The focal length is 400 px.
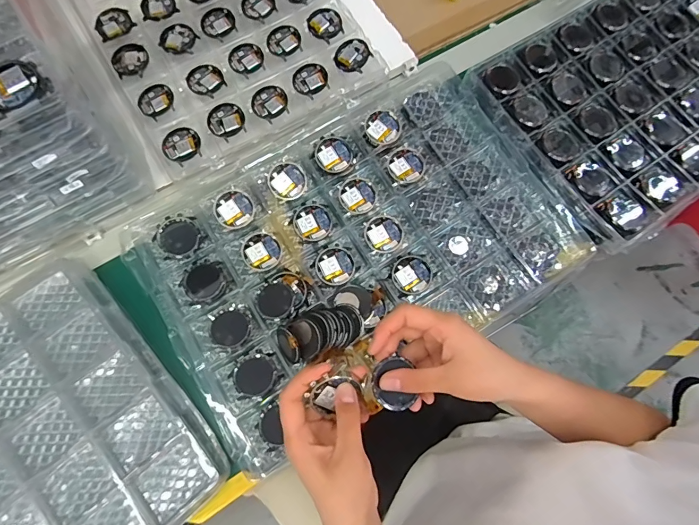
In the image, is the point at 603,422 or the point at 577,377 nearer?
the point at 603,422

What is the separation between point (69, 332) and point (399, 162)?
0.416 m

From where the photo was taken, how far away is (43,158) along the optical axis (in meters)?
0.360

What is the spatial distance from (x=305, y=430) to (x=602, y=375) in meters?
1.186

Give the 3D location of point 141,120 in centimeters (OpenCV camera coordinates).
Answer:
(-24.8, -16.9, 48.2)

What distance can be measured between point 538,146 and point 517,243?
0.459ft

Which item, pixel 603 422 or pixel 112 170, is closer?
pixel 603 422

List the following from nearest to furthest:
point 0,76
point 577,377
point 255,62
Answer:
1. point 0,76
2. point 255,62
3. point 577,377

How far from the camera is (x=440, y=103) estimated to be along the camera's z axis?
0.520 m

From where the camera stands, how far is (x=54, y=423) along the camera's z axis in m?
0.416

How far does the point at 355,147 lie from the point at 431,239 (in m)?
0.146

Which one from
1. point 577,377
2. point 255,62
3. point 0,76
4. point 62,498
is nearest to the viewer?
point 0,76

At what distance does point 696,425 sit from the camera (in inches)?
12.53

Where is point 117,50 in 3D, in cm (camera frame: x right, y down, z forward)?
(-29.4, -26.8, 51.2)

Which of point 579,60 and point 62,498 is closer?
point 62,498

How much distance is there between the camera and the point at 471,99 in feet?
1.680

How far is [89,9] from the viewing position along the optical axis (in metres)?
0.529

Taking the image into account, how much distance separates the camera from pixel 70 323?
44.0 centimetres

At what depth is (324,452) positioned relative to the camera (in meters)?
0.318

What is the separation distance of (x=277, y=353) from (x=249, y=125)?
0.271 meters

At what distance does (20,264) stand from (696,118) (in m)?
0.851

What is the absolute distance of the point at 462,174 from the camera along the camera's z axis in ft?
1.624

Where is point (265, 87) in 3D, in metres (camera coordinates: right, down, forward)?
(-0.103, -0.215, 0.499)
